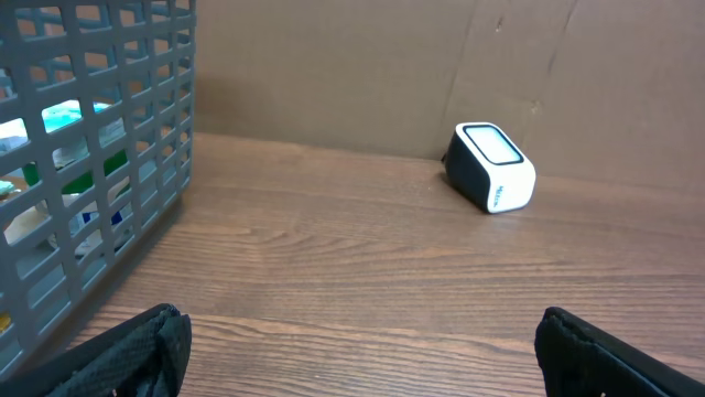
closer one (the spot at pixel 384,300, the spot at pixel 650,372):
The spot at pixel 650,372
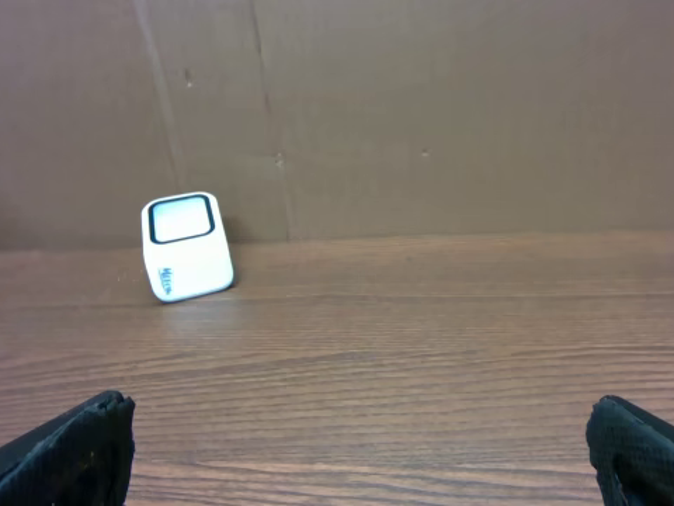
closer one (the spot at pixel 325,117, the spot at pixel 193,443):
The spot at pixel 193,443
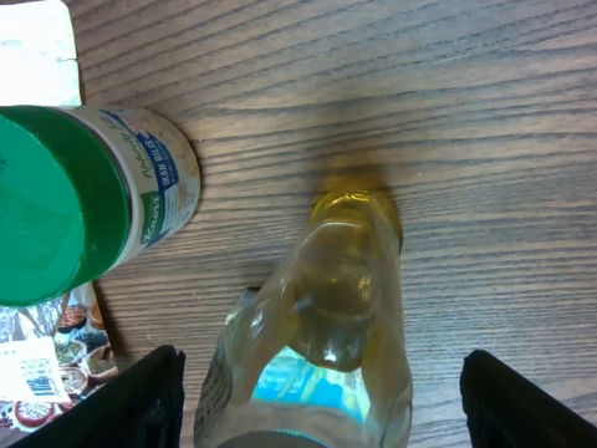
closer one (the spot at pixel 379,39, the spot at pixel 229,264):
The spot at pixel 379,39
